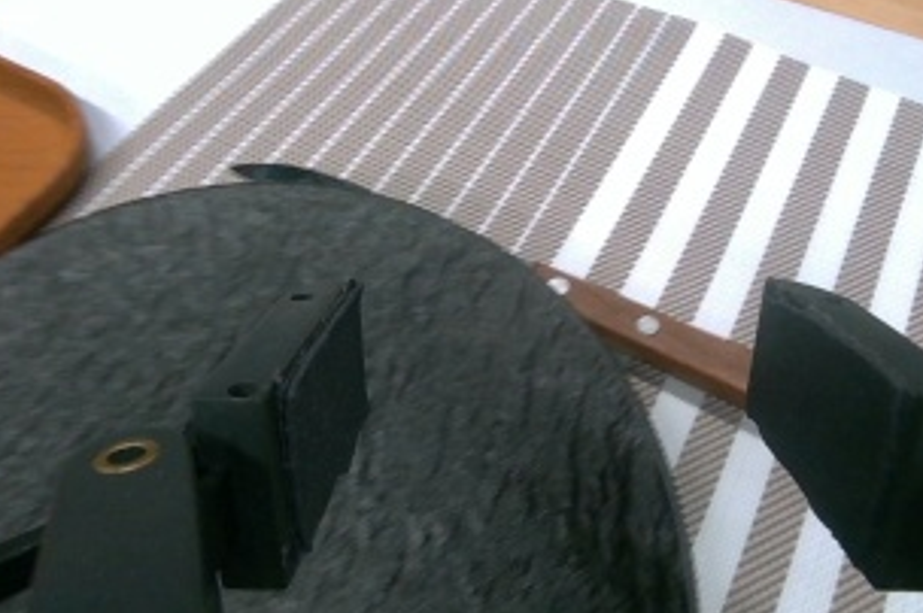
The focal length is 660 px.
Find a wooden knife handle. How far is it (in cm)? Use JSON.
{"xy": [708, 362], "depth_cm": 17.7}
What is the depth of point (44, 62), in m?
0.241
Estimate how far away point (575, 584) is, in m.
0.143
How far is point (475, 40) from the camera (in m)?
0.247
